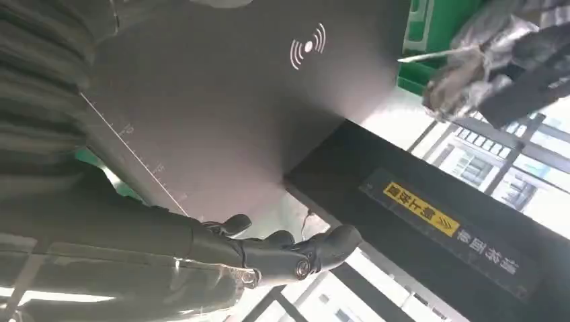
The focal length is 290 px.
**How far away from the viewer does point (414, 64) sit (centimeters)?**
around 52.1 cm

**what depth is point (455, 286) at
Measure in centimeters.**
around 30.0 cm

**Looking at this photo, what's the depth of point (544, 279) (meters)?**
around 0.292 m

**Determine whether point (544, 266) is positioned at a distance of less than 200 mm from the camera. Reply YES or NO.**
NO

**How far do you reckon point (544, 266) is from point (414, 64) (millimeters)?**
around 364 mm

